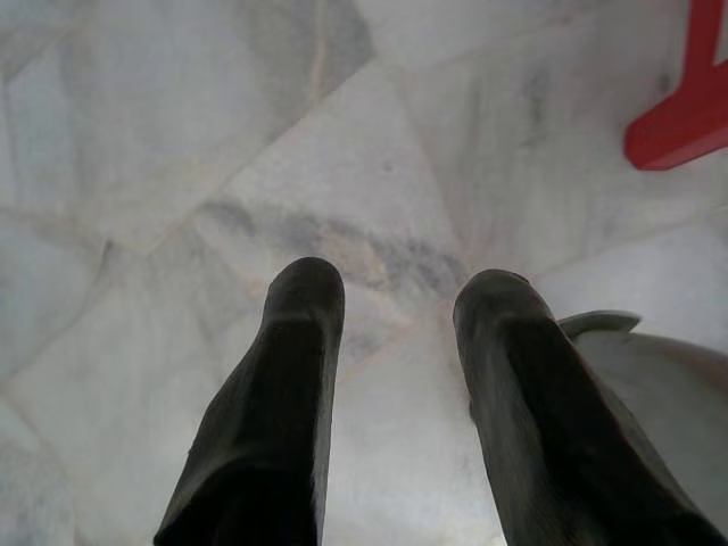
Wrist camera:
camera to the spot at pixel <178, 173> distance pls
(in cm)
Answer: Its depth is about 67 cm.
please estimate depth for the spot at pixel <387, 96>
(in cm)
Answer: I'd say 64 cm.
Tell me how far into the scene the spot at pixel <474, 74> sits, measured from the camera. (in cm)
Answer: Roughly 63 cm from the viewpoint.
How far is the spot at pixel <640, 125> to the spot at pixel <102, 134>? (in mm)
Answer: Somewhere around 746 mm.
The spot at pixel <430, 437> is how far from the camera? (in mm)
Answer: About 646 mm from the camera.
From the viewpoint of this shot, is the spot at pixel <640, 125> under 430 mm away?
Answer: no
